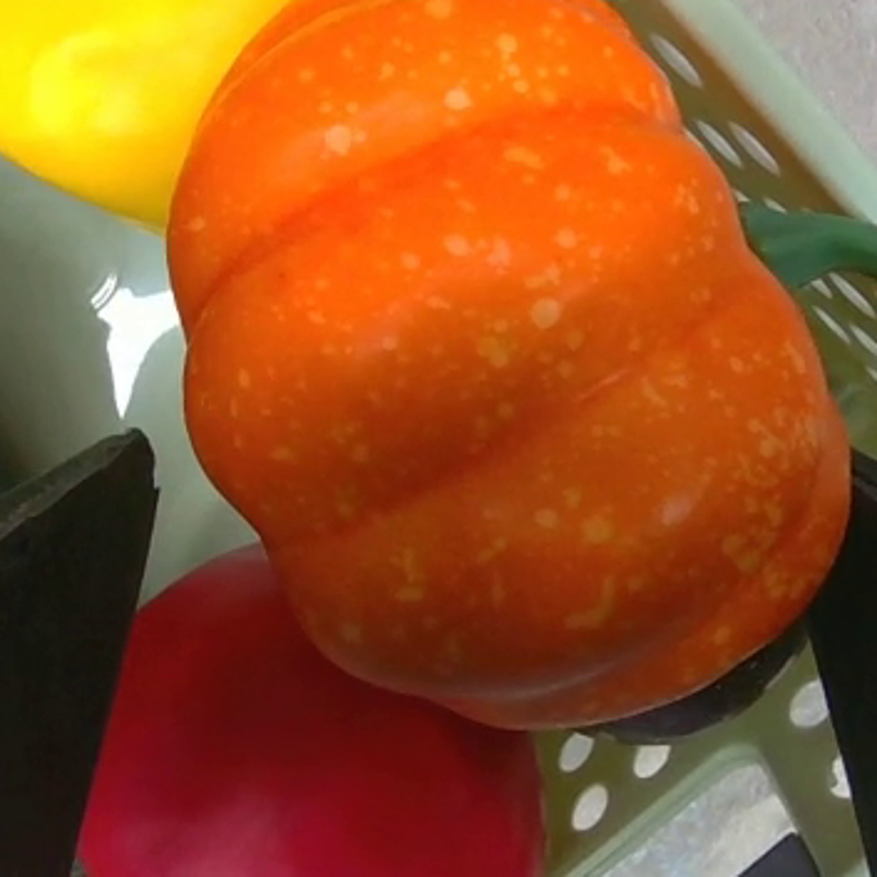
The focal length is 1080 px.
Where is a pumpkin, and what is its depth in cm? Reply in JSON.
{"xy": [522, 440], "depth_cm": 9.1}
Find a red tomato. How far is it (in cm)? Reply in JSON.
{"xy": [279, 771], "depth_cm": 14.2}
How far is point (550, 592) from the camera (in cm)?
8.9
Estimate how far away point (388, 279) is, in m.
0.09
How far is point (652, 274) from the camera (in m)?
0.09
